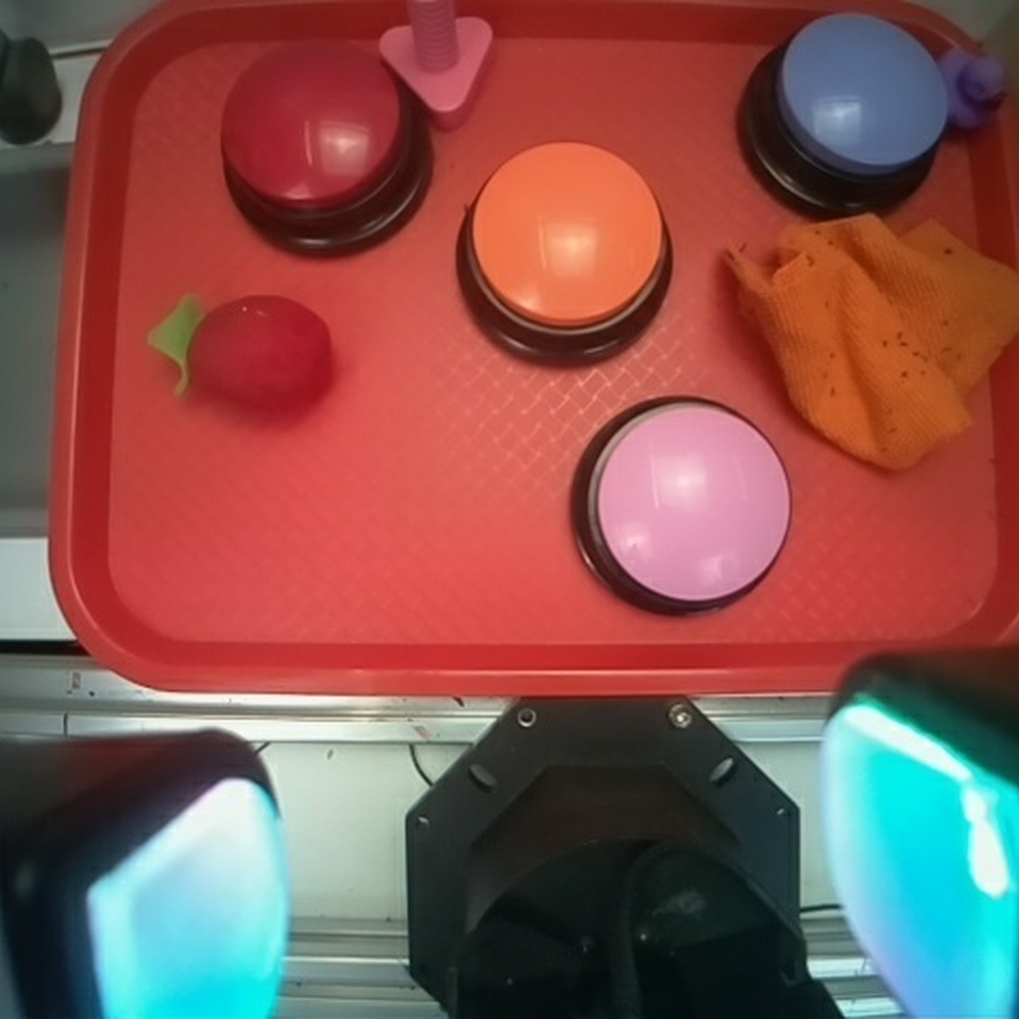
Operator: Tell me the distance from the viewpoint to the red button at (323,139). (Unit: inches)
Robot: Maybe 10 inches.
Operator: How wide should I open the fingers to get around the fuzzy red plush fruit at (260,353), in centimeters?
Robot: Around 4 centimeters, I'd say.
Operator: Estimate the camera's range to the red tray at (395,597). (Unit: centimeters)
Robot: Roughly 28 centimeters from the viewpoint.
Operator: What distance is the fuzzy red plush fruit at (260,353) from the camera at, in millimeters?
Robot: I'd estimate 244 millimeters.
